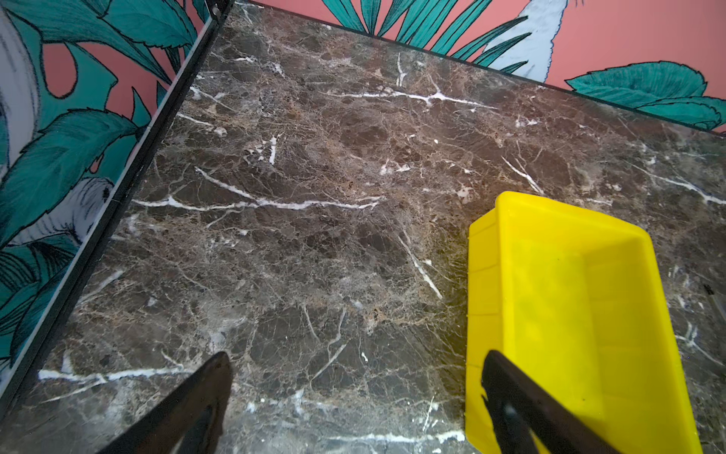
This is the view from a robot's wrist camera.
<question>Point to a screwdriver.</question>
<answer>This photo doesn't show any screwdriver.</answer>
